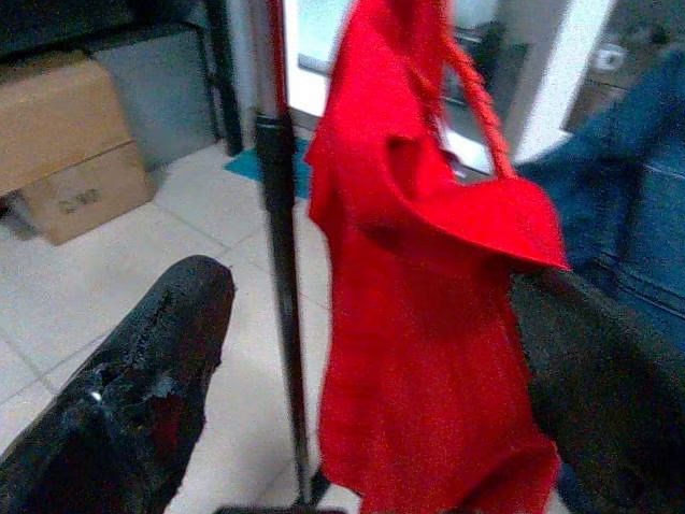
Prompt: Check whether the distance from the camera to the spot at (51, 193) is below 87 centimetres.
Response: no

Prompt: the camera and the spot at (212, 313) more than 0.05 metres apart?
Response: yes

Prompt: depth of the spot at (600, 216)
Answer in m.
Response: 0.298 metres

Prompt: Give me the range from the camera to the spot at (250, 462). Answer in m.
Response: 0.807 metres

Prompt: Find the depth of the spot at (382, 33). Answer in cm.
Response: 19.1 centimetres

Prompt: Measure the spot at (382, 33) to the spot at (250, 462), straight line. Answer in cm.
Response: 80.7 centimetres

